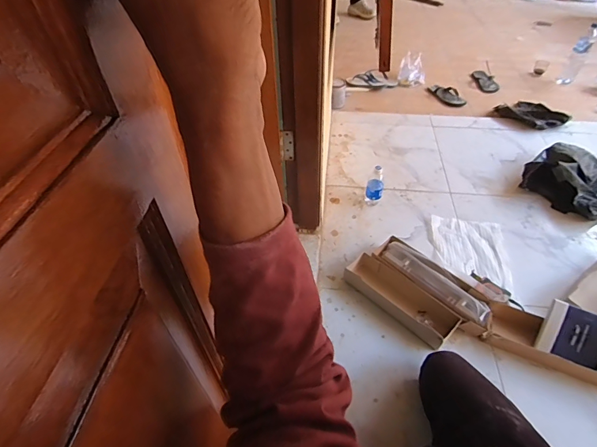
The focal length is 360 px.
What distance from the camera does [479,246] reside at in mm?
1229

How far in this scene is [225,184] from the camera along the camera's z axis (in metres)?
0.18

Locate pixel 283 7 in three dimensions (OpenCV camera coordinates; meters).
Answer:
(-0.033, -0.465, 0.767)

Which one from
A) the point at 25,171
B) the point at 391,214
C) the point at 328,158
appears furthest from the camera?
the point at 328,158

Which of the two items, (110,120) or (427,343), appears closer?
(110,120)

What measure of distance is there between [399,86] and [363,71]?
252 mm

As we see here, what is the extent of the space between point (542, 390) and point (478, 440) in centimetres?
39.5

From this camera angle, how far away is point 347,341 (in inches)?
40.34

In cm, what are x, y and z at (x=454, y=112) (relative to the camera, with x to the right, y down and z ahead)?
(86.4, -61.5, 197.4)

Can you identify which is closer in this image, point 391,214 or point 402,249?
point 402,249

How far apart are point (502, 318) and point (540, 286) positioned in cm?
18.5

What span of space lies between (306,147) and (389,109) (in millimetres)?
1107

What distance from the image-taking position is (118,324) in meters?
0.22

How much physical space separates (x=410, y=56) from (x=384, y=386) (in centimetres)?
188.7

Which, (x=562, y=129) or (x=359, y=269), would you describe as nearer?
(x=359, y=269)

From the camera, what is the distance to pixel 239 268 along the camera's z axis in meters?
0.21

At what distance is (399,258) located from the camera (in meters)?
1.15

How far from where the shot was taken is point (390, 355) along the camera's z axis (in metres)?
0.98

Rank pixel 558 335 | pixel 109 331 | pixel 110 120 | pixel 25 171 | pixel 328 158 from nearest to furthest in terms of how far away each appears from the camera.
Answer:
1. pixel 25 171
2. pixel 110 120
3. pixel 109 331
4. pixel 558 335
5. pixel 328 158

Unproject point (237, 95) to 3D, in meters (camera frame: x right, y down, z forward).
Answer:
(-0.027, -0.056, 0.156)

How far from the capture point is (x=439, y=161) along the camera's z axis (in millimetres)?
1566

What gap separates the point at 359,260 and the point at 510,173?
2.695 feet

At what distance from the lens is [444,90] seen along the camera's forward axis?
79.14 inches
